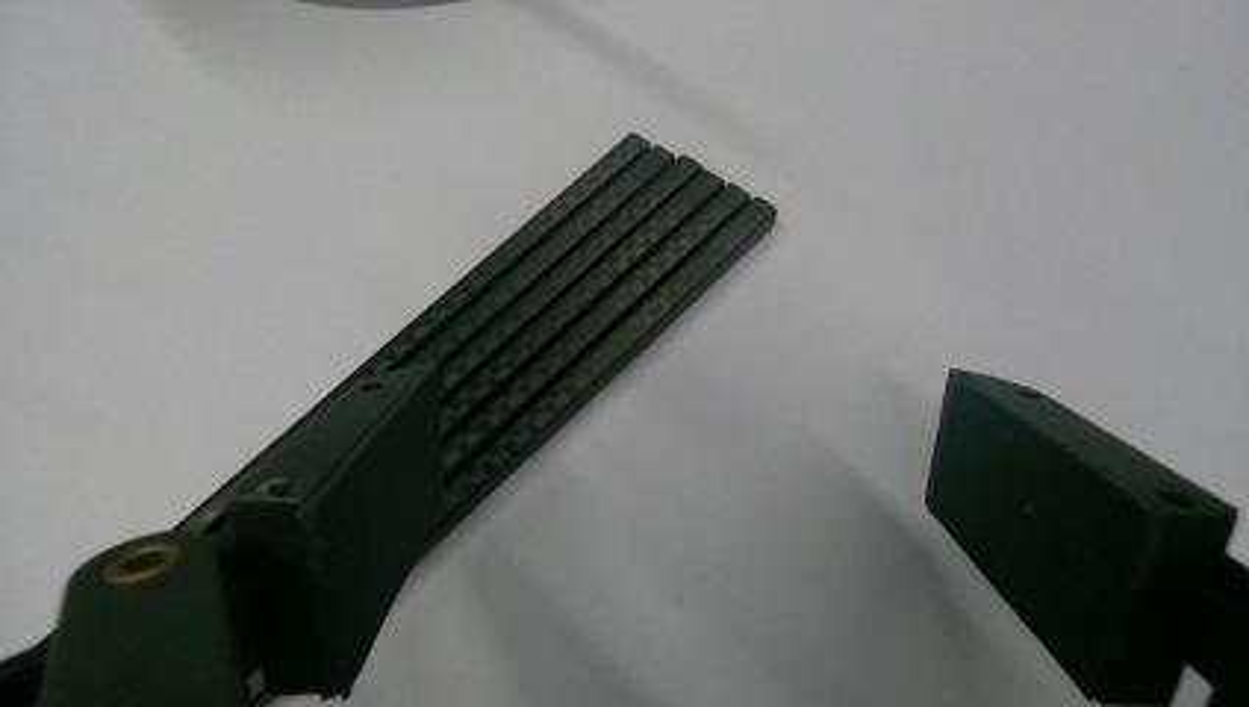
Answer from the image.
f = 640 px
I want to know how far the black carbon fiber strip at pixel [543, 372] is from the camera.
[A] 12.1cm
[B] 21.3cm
[A] 12.1cm
